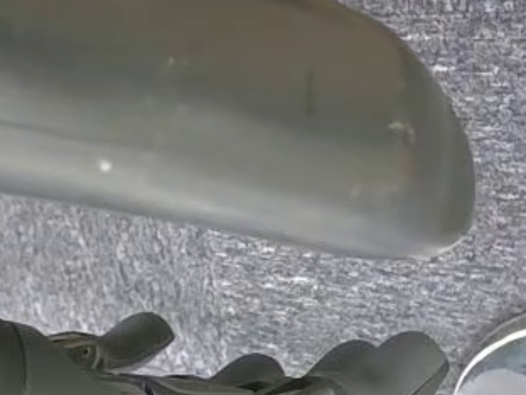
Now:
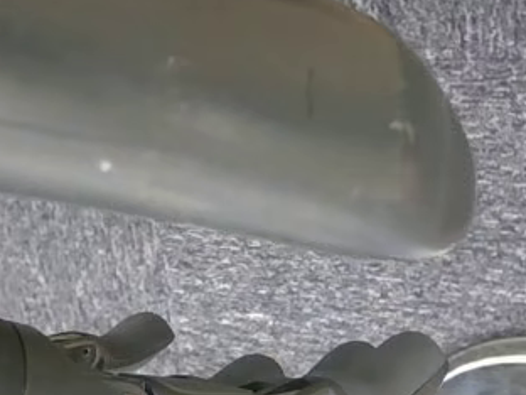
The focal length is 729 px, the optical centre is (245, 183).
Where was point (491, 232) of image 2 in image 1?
out of view
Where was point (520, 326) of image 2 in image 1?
out of view
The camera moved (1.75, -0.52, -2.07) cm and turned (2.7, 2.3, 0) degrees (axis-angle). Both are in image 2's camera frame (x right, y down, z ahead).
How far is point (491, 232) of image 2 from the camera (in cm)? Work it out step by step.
Same point in image 1: out of view, so can't triangulate
Estimated depth ~ 70.1 cm
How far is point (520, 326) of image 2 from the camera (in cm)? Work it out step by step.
Same point in image 1: out of view, so can't triangulate
Estimated depth ~ 72.4 cm
